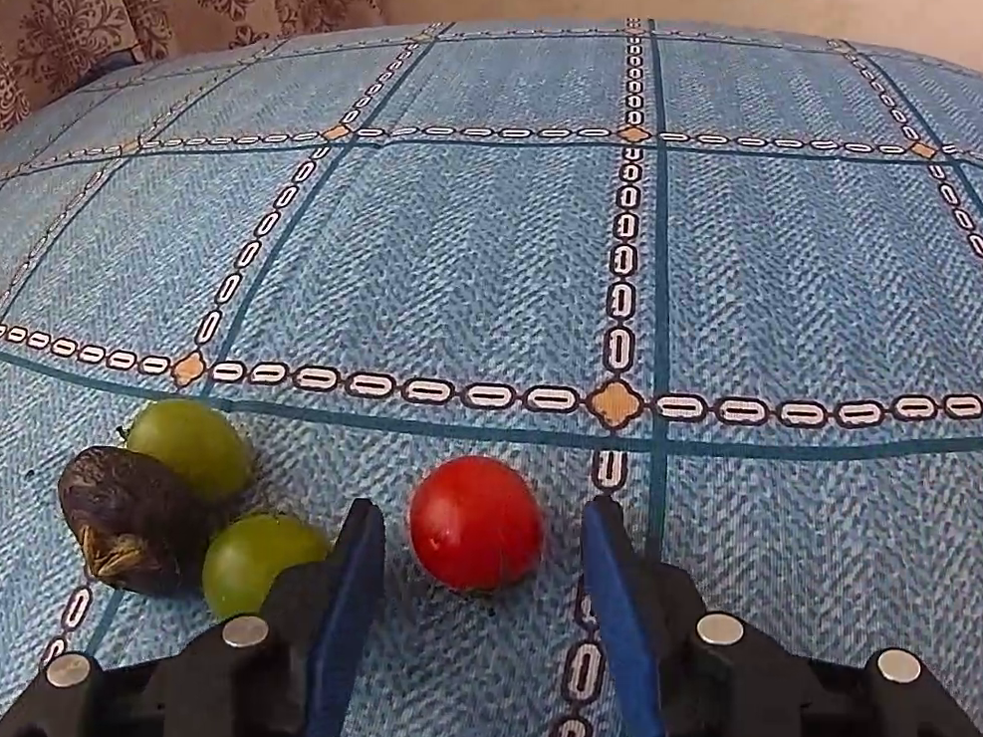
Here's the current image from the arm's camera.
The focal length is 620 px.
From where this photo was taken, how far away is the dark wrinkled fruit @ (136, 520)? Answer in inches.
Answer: Around 4.3 inches
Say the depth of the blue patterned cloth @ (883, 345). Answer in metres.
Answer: Around 0.140 metres
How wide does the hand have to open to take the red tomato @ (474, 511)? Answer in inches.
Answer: Around 1.0 inches
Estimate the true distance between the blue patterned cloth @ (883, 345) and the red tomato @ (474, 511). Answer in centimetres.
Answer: Around 11.8 centimetres
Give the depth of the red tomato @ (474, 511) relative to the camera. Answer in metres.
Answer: Around 0.113 metres
